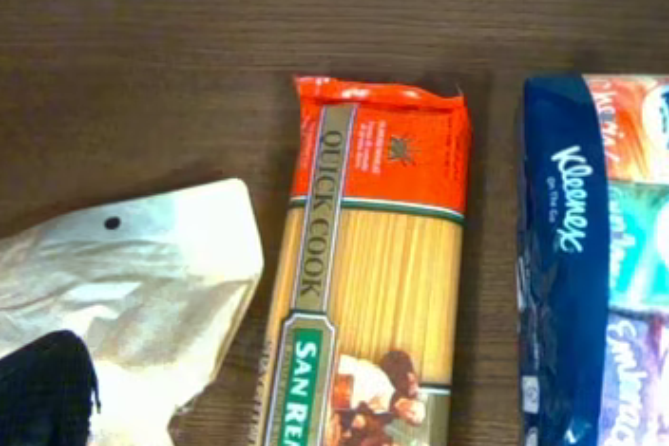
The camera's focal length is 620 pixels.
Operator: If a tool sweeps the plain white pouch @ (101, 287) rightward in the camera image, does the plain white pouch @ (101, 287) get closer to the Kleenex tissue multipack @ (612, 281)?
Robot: yes
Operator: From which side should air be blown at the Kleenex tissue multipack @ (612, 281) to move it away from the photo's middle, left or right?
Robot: left
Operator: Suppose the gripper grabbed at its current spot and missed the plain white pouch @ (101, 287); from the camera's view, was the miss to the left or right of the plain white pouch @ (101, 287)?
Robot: right
